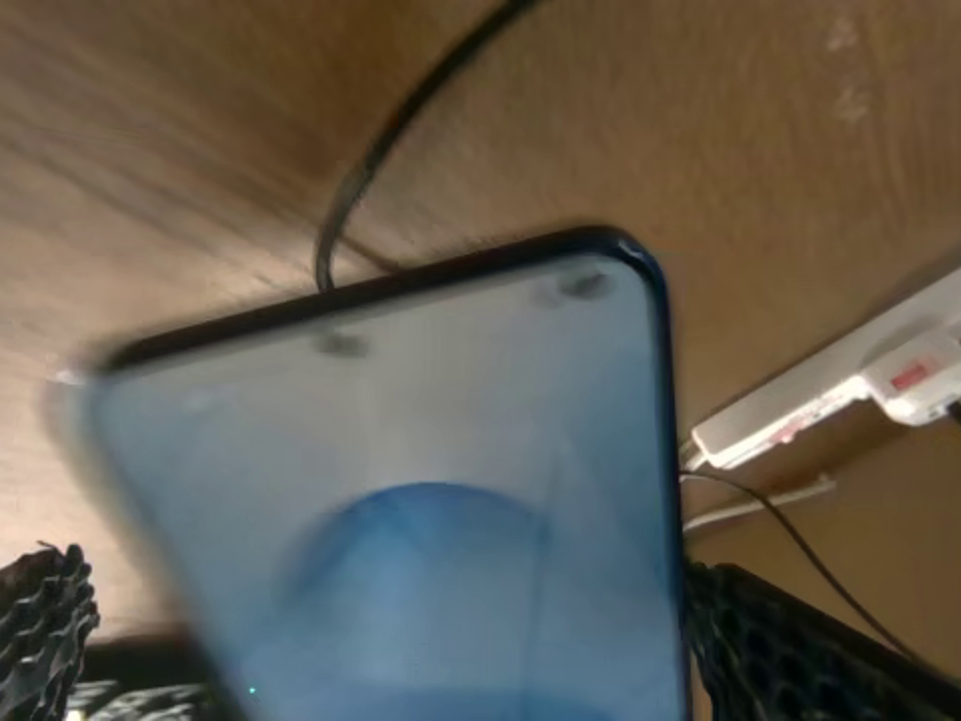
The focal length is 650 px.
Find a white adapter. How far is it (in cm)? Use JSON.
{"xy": [899, 361], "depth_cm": 37.3}
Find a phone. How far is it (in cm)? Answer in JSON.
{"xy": [379, 449], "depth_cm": 8.3}
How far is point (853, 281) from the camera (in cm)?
34.3
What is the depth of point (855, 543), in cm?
69.3
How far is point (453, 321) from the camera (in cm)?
7.4
